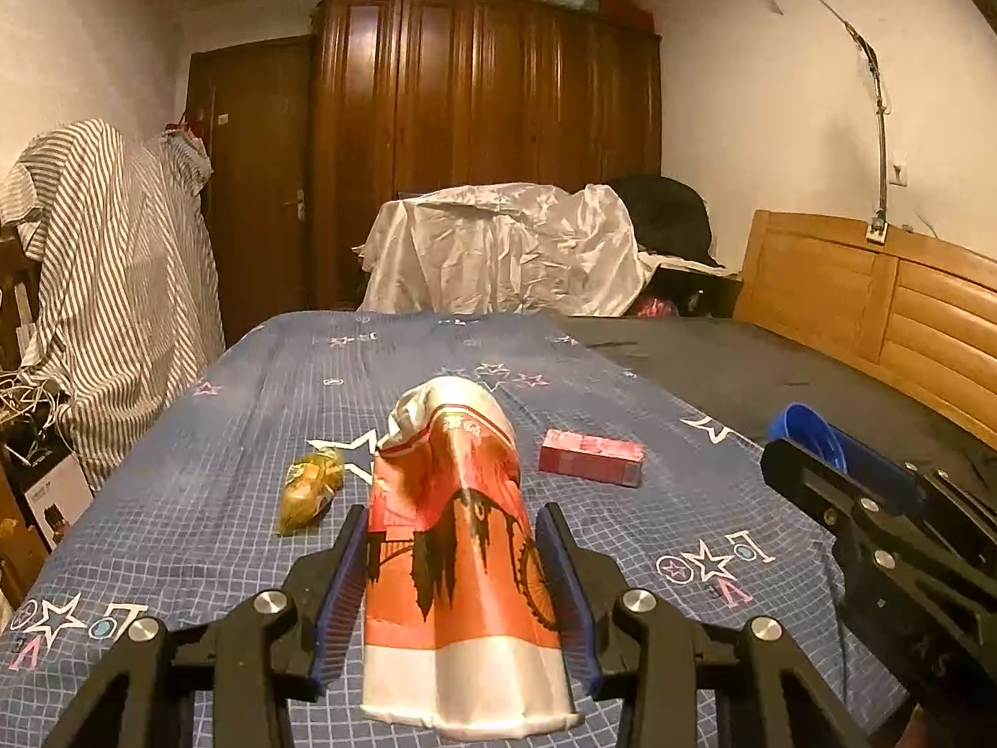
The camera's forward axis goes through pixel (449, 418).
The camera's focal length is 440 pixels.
Prompt: Estimate where the red-and-white packet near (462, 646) is relative to the camera in 3D, returning x, y, z in inches with axes x right, y up, z forward.
Response: (0.0, -1.8, 3.0)

